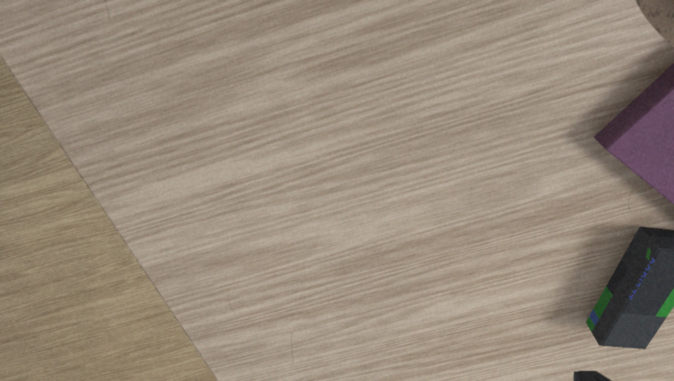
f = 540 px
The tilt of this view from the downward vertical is 33 degrees.
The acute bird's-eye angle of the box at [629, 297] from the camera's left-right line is 81 degrees.
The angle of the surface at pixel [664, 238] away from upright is 0 degrees.
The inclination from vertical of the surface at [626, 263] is 0 degrees.
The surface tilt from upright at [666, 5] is 5 degrees.
